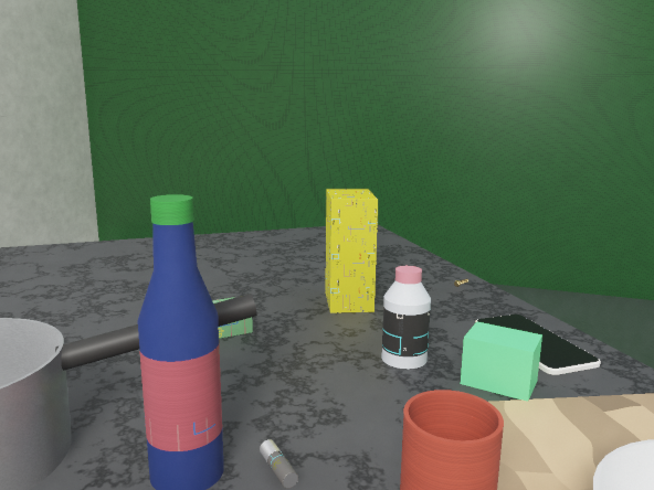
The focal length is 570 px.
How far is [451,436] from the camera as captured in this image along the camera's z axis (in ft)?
1.369

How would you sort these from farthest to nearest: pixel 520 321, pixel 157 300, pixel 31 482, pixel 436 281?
pixel 436 281 → pixel 520 321 → pixel 31 482 → pixel 157 300

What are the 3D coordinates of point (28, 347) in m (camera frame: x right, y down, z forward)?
(-0.286, 0.098, 0.545)

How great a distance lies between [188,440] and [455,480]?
0.202 metres

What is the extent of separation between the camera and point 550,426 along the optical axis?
0.540 metres

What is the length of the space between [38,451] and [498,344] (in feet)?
1.424

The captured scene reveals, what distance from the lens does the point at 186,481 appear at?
1.450ft

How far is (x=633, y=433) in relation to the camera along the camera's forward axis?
531 millimetres

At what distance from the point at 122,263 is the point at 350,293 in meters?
0.477

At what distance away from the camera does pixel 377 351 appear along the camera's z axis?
0.698 metres

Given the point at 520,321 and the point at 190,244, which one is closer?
the point at 190,244

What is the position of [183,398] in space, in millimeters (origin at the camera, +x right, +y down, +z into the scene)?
(-107, 115, 424)

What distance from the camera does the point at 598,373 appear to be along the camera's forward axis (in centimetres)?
64.8

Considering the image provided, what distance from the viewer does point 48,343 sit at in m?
0.531

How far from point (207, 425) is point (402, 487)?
0.156 meters

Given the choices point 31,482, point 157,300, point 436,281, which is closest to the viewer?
point 157,300

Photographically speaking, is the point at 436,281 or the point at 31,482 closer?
the point at 31,482

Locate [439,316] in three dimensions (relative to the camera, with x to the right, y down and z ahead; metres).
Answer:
(0.161, 0.103, 0.813)

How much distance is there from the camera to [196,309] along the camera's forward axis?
418 mm

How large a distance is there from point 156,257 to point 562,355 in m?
0.497

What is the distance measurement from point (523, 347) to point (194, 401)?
1.113 feet

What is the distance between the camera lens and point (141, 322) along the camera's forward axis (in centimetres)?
41.9
